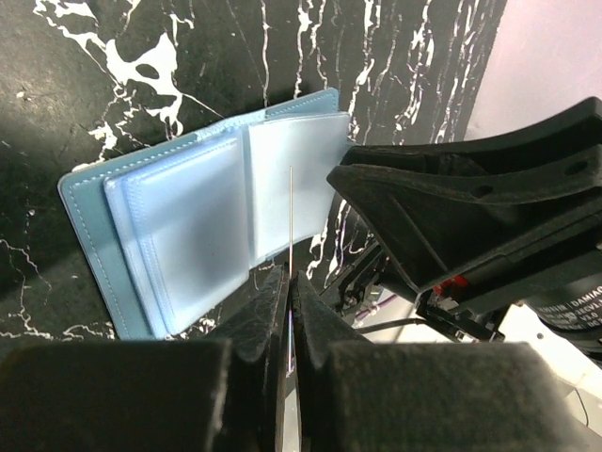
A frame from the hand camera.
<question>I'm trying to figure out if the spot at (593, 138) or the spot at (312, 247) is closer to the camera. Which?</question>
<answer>The spot at (593, 138)</answer>
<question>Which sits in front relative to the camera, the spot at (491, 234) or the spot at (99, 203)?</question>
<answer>The spot at (99, 203)</answer>
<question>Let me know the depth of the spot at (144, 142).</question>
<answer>About 14.7cm</answer>
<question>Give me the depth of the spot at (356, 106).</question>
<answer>About 26.7cm</answer>
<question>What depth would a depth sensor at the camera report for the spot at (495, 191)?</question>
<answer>About 15.3cm</answer>
